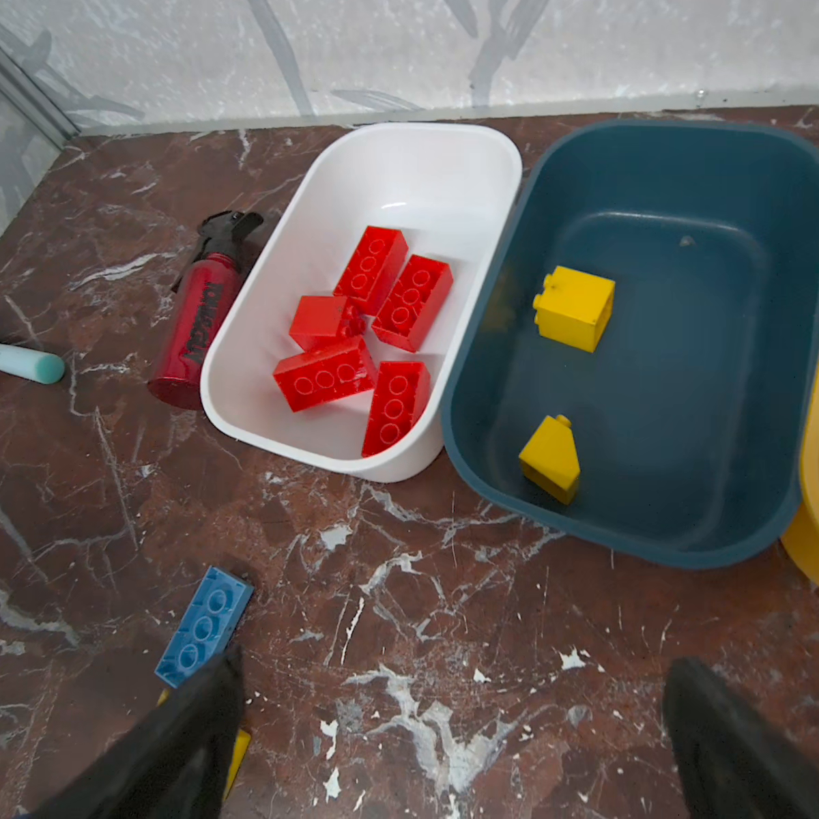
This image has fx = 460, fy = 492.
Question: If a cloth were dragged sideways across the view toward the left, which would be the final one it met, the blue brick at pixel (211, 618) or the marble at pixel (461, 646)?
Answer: The blue brick.

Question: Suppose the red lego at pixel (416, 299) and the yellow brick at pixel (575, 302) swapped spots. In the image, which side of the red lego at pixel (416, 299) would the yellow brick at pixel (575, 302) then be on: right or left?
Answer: Left.

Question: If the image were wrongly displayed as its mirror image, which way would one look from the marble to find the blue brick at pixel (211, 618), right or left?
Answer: Right.

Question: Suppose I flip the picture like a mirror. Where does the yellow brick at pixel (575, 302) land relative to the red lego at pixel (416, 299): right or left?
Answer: Left.

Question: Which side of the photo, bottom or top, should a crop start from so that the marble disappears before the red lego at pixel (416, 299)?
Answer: Bottom.

